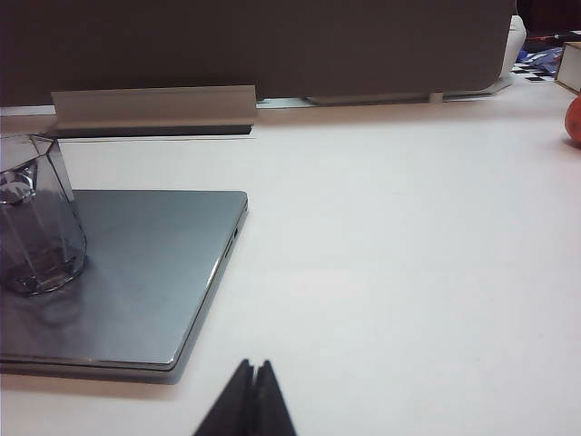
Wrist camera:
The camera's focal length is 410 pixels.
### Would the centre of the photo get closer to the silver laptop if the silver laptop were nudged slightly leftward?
no

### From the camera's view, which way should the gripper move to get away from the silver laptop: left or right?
right

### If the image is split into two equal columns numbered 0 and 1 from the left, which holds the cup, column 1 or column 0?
column 0

